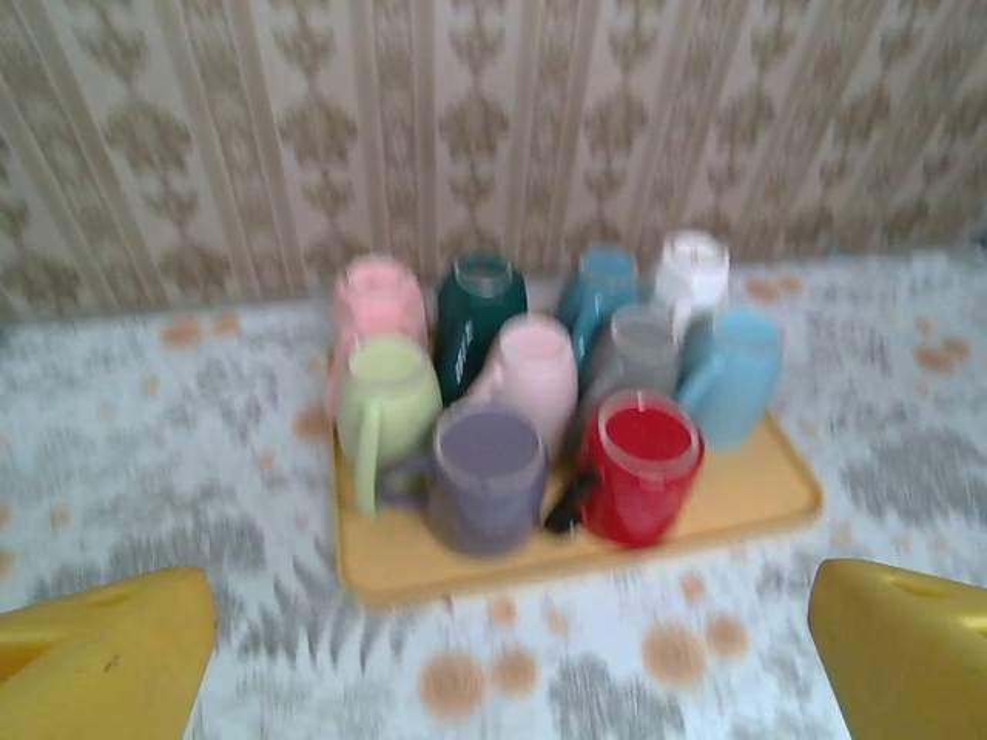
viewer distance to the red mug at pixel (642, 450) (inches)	16
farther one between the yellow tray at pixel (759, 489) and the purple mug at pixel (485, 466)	yellow tray
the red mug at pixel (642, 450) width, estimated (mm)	77
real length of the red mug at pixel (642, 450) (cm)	11
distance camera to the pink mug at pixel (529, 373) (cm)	43
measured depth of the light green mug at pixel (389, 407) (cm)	40
